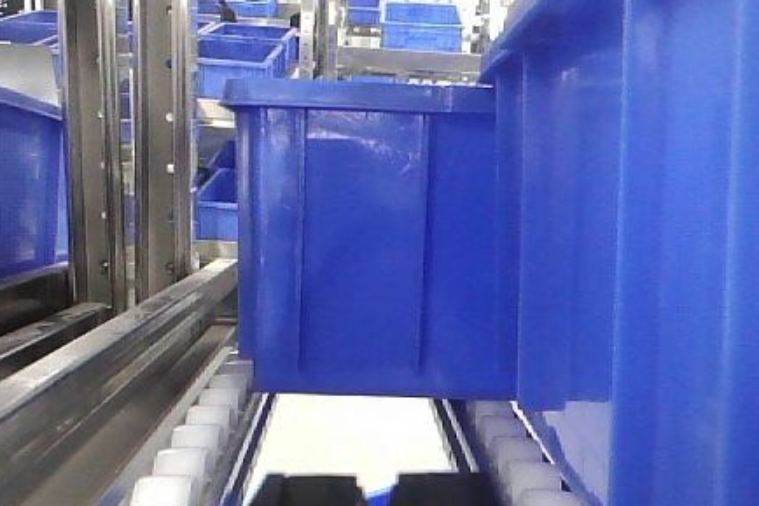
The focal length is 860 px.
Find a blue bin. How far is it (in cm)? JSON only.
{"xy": [378, 212], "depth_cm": 49.7}
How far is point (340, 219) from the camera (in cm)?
49.6
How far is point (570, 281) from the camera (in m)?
0.344
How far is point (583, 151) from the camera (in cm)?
31.8
